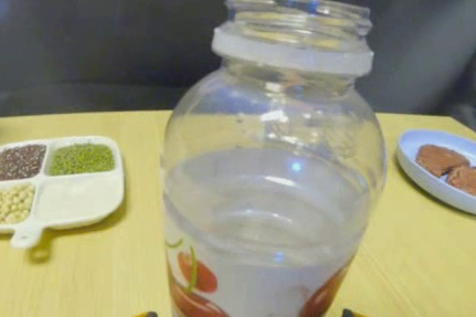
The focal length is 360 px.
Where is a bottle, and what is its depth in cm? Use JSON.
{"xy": [275, 141], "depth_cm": 8.3}
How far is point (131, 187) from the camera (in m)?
0.302
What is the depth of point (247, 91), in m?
0.084
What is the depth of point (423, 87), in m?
0.731
